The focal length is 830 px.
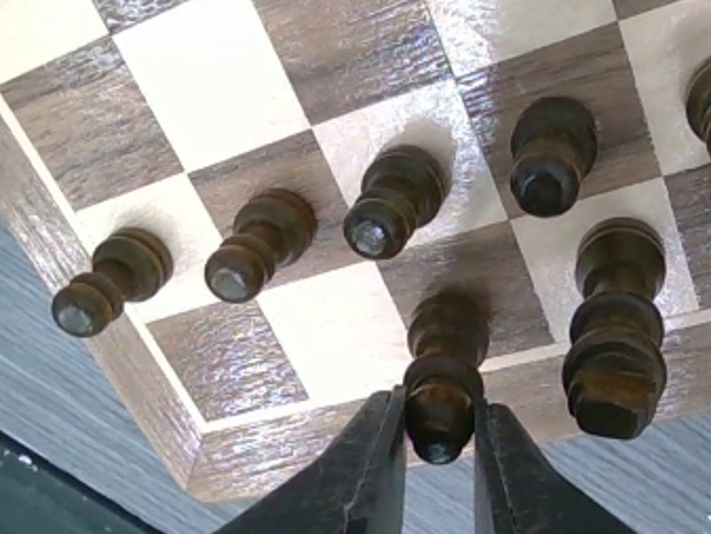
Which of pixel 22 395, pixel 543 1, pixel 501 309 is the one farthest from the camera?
pixel 22 395

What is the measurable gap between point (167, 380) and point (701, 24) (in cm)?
14.4

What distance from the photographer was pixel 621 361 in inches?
4.61

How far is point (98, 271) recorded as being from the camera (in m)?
0.18

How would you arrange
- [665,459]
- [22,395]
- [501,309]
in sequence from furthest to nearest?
[22,395] → [665,459] → [501,309]

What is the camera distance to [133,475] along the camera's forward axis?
0.27m

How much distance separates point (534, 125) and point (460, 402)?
0.162 ft

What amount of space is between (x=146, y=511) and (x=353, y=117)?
0.17 m

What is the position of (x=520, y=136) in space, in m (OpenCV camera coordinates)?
(0.029, -0.023, 0.144)

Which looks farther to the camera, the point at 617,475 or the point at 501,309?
the point at 617,475

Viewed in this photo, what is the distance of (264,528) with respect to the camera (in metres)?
0.09

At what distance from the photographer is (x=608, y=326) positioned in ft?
0.42

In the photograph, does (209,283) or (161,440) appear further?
(161,440)

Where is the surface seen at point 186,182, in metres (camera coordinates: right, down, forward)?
(-0.035, -0.017, 0.179)

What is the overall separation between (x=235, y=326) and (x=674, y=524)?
129 millimetres

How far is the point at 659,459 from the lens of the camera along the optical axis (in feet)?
0.68

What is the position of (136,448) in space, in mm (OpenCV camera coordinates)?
(-67, 56, 259)

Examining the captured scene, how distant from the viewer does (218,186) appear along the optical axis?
0.18 metres

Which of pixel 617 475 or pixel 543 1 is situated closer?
pixel 543 1

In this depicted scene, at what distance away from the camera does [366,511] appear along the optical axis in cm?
9.2

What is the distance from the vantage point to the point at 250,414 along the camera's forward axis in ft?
0.68

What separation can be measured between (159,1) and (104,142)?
0.03 metres
